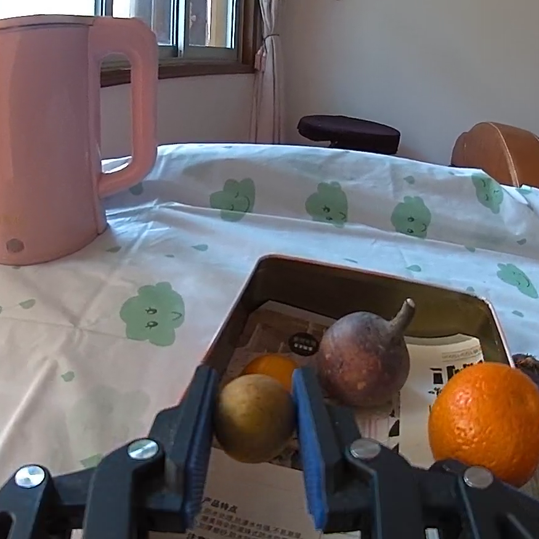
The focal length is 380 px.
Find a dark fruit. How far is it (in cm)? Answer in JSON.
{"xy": [361, 360], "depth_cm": 16.9}
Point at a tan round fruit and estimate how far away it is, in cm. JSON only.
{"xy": [255, 410], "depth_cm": 10.0}
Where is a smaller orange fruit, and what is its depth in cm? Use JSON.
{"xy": [488, 419], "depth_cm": 9.0}
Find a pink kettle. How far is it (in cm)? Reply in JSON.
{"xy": [36, 179], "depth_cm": 26.8}
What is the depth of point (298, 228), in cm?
35.3
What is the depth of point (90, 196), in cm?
31.5
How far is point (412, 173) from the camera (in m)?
0.39
